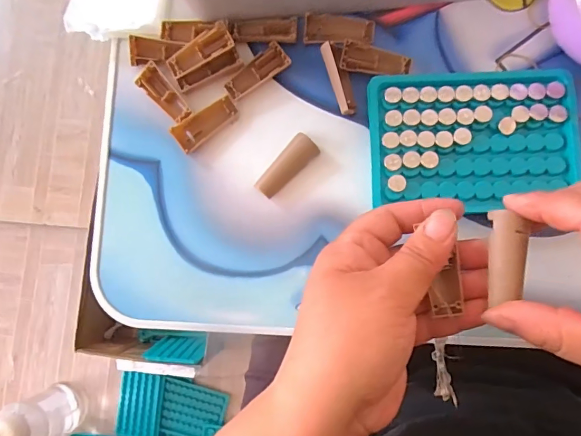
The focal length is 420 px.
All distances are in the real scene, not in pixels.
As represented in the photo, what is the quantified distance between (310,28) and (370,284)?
7.92 inches

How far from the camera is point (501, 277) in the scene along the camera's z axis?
0.673 feet

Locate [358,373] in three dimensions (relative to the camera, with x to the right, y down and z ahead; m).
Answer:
(0.028, 0.065, 0.177)

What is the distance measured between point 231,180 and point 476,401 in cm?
22.4

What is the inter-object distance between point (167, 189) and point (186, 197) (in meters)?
0.01

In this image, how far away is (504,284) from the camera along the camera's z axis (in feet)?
0.67

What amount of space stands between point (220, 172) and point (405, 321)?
0.17 meters

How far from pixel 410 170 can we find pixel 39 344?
84.4 centimetres

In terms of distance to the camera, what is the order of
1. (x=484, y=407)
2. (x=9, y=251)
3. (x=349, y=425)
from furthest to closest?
1. (x=9, y=251)
2. (x=484, y=407)
3. (x=349, y=425)

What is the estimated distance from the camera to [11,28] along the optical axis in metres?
0.91

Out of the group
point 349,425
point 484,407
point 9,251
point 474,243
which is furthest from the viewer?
point 9,251

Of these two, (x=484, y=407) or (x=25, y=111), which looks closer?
(x=484, y=407)

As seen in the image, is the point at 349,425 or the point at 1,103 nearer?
the point at 349,425

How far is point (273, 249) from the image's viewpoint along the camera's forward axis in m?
0.29

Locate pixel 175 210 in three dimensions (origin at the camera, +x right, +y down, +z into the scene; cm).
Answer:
(-8.2, -0.5, 30.0)

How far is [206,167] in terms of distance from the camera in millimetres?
303

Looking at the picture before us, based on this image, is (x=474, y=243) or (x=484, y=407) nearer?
(x=474, y=243)

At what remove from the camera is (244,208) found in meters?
0.30

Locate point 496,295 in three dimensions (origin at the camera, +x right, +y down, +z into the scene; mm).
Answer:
(100, 38, 205)

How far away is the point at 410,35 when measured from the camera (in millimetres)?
307

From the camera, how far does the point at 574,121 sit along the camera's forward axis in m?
0.27

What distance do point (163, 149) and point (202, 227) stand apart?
0.213 ft

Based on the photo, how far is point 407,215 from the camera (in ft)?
0.76
